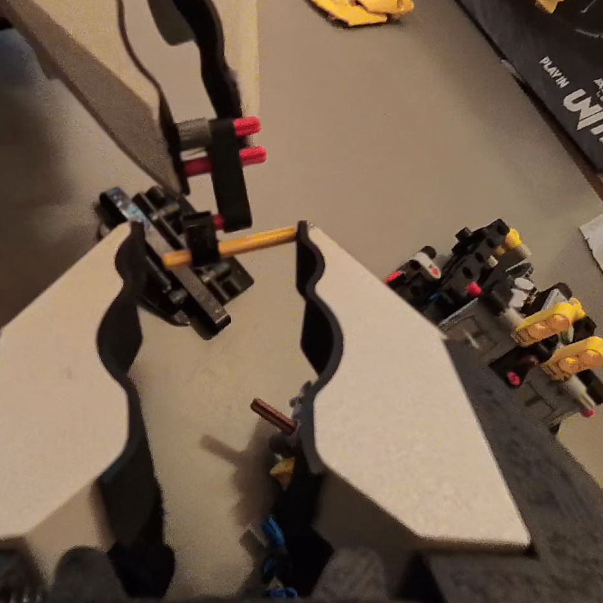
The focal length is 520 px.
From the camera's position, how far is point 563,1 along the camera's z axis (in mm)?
433

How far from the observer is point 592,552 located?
0.068m

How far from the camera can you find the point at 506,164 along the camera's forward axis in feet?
1.268

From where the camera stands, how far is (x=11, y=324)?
90mm

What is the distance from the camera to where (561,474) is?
77 mm

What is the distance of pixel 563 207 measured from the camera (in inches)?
15.61

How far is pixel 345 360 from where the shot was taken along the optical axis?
91mm
